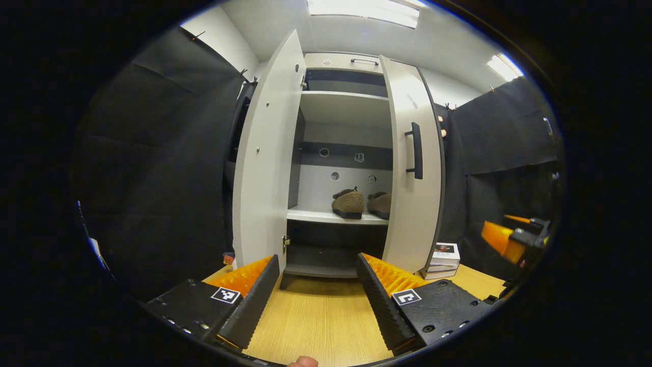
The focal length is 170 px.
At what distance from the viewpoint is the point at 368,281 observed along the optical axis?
107 mm

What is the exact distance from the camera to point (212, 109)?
0.655m

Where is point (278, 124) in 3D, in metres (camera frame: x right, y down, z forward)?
(-0.102, -0.155, 0.328)

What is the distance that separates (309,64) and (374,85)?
0.297 m

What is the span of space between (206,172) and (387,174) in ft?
3.007

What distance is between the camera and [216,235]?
72.4 centimetres

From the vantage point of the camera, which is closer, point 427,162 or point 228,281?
point 228,281

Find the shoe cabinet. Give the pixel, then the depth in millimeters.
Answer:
[347,77], 531 millimeters

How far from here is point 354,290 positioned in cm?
49.0

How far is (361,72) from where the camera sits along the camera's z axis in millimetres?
484

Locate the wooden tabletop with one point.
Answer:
(315, 326)

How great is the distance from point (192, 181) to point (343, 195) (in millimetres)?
702

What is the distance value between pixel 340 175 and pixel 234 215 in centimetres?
58.3

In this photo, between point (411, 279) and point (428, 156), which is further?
point (428, 156)

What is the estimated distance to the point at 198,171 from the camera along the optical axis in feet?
2.055

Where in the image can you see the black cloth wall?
[505, 148]

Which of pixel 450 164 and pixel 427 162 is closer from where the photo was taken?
pixel 427 162

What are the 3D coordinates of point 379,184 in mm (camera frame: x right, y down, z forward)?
(258, -10, 736)

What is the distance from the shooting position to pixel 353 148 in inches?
28.99

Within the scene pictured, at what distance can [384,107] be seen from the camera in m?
0.513
